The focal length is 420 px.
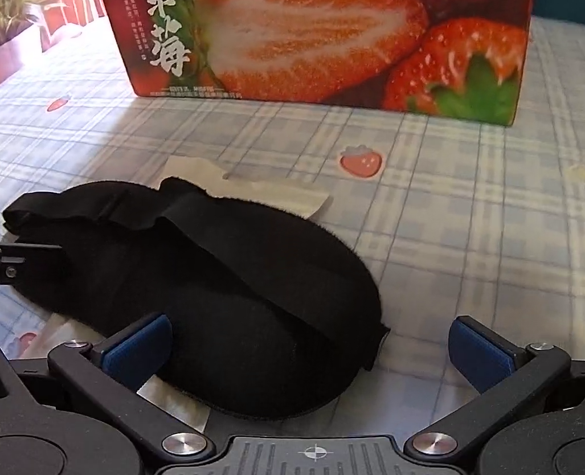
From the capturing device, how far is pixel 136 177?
25.9 centimetres

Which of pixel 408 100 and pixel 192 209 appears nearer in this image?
pixel 192 209

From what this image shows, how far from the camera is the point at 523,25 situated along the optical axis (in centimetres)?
18.8

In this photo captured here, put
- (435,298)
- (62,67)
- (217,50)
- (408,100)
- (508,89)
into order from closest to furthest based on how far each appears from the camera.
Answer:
(435,298) → (508,89) → (408,100) → (217,50) → (62,67)

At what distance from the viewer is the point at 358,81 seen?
25.7cm

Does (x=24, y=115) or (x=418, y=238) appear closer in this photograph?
(x=418, y=238)

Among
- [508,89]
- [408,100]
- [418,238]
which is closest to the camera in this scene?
[418,238]

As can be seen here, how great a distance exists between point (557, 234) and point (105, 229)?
0.725 feet

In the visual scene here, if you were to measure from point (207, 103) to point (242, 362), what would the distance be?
0.752 feet

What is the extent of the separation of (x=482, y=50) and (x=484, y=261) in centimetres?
12.4

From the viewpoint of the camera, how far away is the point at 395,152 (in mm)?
238

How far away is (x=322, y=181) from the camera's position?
23.0 cm

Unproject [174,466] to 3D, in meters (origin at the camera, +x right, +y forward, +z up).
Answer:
(-0.017, 0.054, -0.033)

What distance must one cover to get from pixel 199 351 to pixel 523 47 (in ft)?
0.741

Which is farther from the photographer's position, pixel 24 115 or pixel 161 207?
pixel 24 115

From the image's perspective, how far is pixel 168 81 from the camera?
314 millimetres

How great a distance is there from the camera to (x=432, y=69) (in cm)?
23.1

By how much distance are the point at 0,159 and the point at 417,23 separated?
36.0 centimetres

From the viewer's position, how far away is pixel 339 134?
0.259 metres

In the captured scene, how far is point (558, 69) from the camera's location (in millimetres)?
290

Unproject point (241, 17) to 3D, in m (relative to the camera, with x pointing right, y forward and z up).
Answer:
(-0.034, 0.249, 0.142)

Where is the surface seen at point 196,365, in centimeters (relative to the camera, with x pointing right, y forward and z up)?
(-3.4, 14.2, -4.5)

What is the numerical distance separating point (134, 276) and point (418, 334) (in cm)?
11.9
